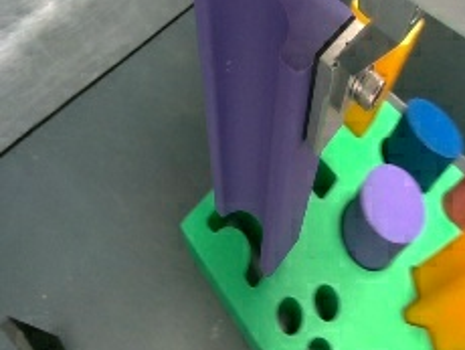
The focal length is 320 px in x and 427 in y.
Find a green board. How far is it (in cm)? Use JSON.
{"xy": [304, 348], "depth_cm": 24.1}
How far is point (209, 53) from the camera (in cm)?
16.0
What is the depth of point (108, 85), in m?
0.39
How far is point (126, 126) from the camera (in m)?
0.37
